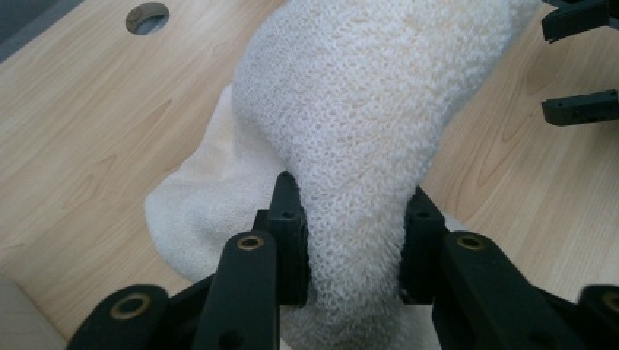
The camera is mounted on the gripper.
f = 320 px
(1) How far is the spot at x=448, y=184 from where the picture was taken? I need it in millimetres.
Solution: 259 mm
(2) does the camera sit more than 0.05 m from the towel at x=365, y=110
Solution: yes
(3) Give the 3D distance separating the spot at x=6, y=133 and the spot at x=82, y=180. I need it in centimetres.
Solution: 10.0 cm
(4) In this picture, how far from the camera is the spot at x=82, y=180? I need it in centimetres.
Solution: 27.5 cm
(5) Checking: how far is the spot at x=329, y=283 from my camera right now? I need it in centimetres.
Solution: 7.7 cm
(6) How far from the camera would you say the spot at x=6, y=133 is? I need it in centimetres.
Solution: 29.7 cm
